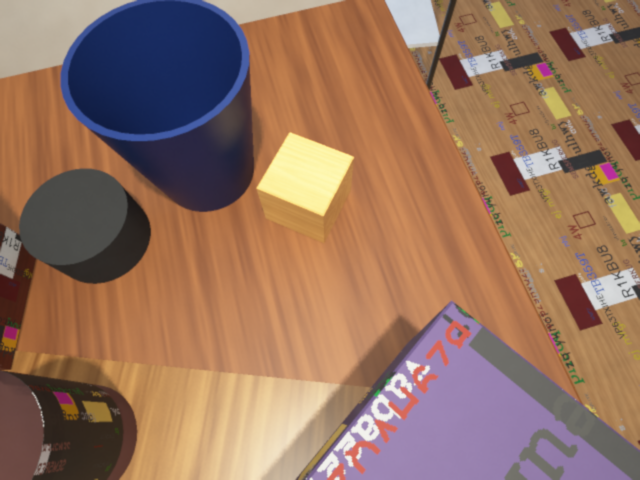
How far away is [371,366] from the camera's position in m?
0.211

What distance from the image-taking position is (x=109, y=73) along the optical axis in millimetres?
201

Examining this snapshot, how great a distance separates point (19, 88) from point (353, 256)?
24.3 cm

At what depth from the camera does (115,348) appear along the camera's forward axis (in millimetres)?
217

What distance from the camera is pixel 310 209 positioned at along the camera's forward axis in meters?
0.205

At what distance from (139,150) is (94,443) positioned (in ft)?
0.371

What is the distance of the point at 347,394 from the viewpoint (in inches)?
8.11

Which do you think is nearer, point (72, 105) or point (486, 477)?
point (486, 477)

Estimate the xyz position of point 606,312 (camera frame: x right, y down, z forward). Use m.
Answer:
(0.706, 0.179, 1.072)

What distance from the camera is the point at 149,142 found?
0.541ft

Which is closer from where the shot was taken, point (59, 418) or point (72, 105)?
point (59, 418)

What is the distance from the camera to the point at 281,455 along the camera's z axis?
197 mm

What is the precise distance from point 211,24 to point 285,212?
0.302 ft

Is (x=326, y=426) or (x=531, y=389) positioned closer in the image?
(x=531, y=389)

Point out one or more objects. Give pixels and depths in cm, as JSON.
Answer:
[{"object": "block", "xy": [306, 186], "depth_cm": 20.9}, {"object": "cylinder", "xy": [85, 226], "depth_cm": 21.0}]

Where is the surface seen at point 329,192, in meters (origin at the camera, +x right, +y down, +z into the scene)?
(0.005, -0.023, 0.208)

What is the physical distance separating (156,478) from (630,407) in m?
1.146

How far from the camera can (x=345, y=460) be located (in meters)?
0.117
